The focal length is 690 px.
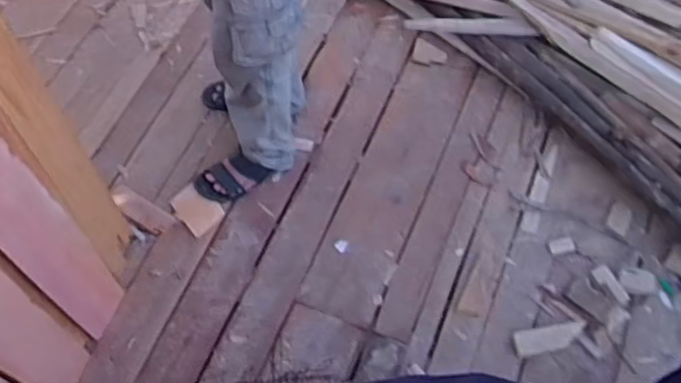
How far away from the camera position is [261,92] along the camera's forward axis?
1.518 meters

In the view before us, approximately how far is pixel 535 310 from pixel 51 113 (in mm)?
1129

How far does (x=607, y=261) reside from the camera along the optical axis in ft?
5.436

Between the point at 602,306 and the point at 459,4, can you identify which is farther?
the point at 459,4

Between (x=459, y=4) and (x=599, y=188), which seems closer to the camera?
(x=599, y=188)

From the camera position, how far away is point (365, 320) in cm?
160.6

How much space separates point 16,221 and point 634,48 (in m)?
1.555

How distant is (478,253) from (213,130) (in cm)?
74.6

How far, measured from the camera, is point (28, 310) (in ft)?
4.059

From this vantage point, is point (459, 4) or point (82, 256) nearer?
point (82, 256)

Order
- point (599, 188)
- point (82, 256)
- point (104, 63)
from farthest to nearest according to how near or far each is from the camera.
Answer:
1. point (104, 63)
2. point (599, 188)
3. point (82, 256)

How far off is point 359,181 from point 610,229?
631 mm

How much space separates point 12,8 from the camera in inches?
79.34

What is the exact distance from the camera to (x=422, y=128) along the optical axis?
189.3 centimetres

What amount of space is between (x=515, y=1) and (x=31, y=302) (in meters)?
1.424

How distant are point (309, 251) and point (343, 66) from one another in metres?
0.577

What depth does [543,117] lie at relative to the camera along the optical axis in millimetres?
1831

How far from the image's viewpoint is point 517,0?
1901mm

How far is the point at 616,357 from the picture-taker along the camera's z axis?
5.183ft

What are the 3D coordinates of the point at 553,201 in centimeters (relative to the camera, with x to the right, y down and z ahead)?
(53.8, 2.6, 174.9)

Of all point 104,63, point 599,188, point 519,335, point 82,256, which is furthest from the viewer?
point 104,63

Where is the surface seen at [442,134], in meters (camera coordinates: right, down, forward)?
(0.276, -0.155, 1.871)

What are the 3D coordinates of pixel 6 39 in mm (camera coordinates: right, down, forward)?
(-492, -224, 1021)
